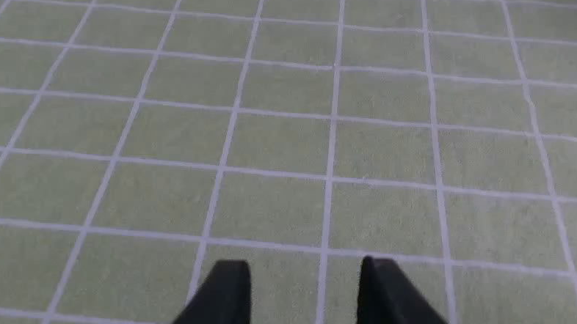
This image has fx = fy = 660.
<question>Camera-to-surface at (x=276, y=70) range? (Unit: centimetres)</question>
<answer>Approx. 35.2 cm.</answer>
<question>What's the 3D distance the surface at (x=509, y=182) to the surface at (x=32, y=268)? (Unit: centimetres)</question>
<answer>Approx. 20.4 cm.</answer>
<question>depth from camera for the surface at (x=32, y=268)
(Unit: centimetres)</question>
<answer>Approx. 25.7 cm.</answer>
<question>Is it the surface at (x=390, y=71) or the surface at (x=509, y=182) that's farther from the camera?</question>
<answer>The surface at (x=390, y=71).</answer>
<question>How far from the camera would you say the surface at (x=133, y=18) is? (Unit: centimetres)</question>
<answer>Approx. 38.2 cm.</answer>
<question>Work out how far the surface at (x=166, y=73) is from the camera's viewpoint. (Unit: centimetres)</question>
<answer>Approx. 34.6 cm.</answer>
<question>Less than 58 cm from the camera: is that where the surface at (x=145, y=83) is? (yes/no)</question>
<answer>Yes.</answer>
